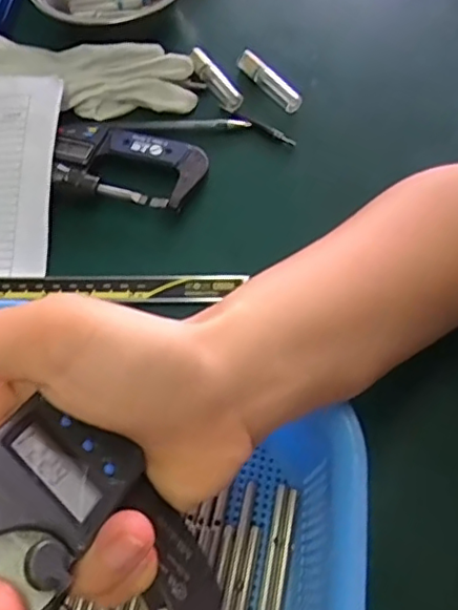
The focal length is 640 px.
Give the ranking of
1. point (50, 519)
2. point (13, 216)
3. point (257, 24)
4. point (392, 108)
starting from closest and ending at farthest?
point (50, 519) → point (13, 216) → point (392, 108) → point (257, 24)

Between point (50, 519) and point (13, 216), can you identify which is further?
point (13, 216)

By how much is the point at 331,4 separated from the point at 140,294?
0.262 metres

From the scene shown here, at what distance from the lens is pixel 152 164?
1.303 ft

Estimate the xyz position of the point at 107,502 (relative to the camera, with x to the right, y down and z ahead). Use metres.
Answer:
(-0.035, 0.057, 0.188)

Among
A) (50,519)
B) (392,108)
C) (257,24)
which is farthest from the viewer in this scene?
(257,24)

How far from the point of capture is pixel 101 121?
1.396 feet

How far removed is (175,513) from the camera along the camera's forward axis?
0.214 m

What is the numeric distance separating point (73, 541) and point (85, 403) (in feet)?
0.120

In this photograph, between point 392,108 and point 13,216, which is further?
point 392,108

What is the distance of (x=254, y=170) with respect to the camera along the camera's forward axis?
1.334 ft

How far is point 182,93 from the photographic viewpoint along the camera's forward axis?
0.427 metres

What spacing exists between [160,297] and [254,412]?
164 mm

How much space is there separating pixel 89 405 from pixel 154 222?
22.6 cm

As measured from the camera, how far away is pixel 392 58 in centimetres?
42.7

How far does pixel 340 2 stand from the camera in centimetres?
44.7

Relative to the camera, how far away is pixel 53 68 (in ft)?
1.395

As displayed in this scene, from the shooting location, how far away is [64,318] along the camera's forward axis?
0.181m

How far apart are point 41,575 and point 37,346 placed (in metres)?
0.059

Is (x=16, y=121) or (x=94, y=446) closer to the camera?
(x=94, y=446)

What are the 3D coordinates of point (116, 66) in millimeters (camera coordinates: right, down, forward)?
(-76, -161, 414)

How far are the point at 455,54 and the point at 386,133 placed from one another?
0.074 m

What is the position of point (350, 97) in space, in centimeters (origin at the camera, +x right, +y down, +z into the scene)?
(8.2, -14.1, 42.3)
